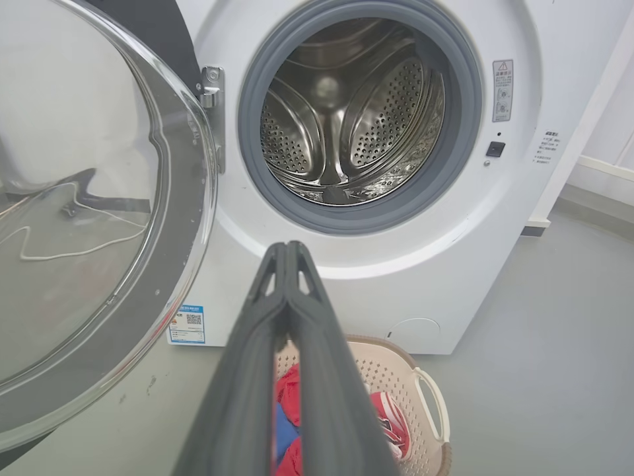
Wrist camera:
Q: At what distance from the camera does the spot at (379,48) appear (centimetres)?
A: Around 71.7 centimetres.
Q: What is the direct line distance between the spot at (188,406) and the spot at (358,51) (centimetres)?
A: Around 80.8 centimetres.
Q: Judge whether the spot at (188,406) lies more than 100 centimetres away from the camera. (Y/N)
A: N.
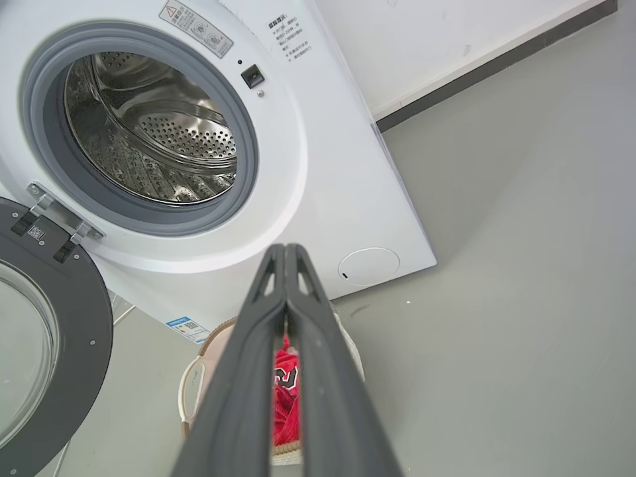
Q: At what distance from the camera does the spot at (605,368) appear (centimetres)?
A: Around 45.6 centimetres.
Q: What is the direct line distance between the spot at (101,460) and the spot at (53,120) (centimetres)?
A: Around 84.3 centimetres.
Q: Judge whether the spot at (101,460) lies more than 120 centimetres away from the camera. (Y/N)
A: N.
